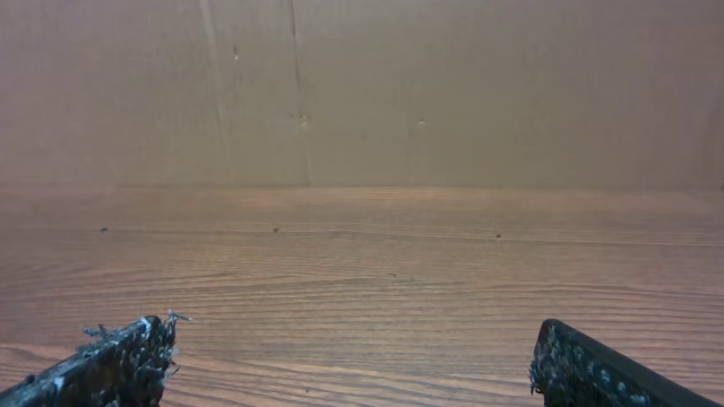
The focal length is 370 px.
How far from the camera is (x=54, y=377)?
62mm

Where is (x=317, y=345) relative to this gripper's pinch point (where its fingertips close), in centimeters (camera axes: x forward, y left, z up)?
(23.2, 3.7, -9.4)

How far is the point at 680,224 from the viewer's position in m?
0.479

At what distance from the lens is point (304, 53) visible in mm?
566

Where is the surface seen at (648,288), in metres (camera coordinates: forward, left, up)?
(0.371, -0.296, -0.089)

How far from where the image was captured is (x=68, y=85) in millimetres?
632

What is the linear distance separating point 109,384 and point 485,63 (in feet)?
1.900

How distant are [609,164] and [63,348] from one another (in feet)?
2.422

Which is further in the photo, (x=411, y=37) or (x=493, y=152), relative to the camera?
(x=493, y=152)

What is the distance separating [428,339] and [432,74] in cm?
39.4

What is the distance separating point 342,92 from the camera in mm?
582

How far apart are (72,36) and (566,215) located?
0.820 metres

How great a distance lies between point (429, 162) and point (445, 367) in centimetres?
37.5

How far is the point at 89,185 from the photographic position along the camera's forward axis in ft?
2.316

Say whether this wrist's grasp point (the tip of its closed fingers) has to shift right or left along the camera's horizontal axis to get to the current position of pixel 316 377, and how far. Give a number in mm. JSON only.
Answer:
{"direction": "left", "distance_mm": 34}

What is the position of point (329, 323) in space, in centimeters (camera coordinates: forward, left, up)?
(34.9, 2.8, -11.6)

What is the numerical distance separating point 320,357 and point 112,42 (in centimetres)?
60.7

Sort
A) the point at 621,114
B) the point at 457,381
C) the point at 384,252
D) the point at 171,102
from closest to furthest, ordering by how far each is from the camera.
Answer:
the point at 457,381
the point at 384,252
the point at 621,114
the point at 171,102

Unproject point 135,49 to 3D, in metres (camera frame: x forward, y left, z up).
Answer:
(0.593, 0.364, 0.248)

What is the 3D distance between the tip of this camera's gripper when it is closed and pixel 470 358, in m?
0.250

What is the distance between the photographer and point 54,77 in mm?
629

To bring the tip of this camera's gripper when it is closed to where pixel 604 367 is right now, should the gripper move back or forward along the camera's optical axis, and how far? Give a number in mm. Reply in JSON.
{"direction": "back", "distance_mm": 25}

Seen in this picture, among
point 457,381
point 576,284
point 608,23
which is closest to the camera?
point 457,381

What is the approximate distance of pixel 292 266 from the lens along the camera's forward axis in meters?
0.436

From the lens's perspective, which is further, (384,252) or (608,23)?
(608,23)

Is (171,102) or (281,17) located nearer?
(281,17)

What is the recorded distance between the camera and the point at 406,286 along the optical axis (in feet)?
1.293
